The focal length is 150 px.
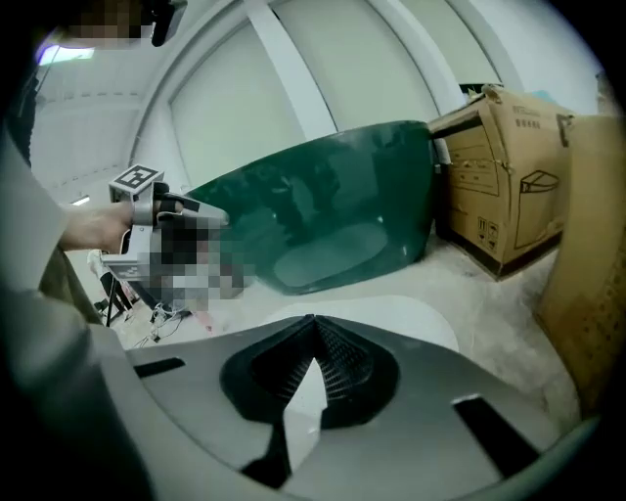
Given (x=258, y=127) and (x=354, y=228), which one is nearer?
(x=354, y=228)

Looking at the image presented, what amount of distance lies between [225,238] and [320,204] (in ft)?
1.309

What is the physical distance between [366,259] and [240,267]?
1.784ft

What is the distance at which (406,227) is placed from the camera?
0.474 m

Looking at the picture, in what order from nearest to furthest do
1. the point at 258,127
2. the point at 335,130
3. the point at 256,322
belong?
the point at 256,322 < the point at 335,130 < the point at 258,127

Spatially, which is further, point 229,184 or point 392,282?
point 392,282

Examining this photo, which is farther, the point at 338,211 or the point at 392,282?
the point at 392,282

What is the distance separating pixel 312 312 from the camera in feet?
1.810

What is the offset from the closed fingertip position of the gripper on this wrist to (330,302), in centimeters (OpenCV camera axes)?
(6.7, 18.3, 45.9)

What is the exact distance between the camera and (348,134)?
0.344 metres

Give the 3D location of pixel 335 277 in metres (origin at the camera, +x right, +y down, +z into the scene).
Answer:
(0.083, 0.140, 0.602)

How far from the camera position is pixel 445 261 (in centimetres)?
49.5

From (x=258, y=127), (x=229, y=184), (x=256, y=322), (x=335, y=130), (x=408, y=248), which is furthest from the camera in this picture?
(x=258, y=127)

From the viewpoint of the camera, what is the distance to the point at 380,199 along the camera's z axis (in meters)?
0.430

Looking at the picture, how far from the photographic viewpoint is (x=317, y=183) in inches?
16.46

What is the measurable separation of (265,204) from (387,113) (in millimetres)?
1146

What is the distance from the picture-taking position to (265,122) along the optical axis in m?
1.034

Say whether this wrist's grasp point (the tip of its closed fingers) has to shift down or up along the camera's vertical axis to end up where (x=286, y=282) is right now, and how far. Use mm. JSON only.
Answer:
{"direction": "down", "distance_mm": 120}

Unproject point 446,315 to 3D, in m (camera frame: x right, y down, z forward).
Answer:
(0.376, 0.206, 0.317)

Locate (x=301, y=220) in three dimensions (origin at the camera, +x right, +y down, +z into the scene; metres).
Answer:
(-0.043, -0.075, 0.480)

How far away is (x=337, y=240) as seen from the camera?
51.1 centimetres

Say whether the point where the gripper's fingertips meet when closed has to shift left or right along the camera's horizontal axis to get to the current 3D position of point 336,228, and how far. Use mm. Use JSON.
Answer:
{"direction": "right", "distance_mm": 80}

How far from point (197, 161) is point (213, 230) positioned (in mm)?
1901

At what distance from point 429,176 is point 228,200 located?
69.4cm

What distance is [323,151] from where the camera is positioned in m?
0.371

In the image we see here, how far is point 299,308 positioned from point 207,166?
1.759 metres

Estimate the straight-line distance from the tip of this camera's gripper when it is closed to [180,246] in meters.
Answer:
0.208
